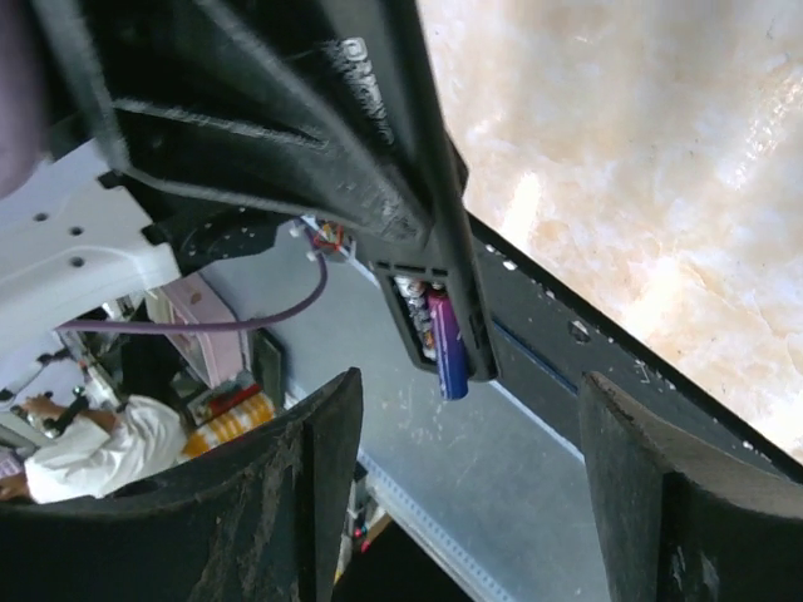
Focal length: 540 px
Along the tool's pointing axis, how far past the tip is the purple battery? Reply in plain English. Estimated 3.1 centimetres.
Is the gripper's aim off the purple battery by no more than 4 centimetres? Yes
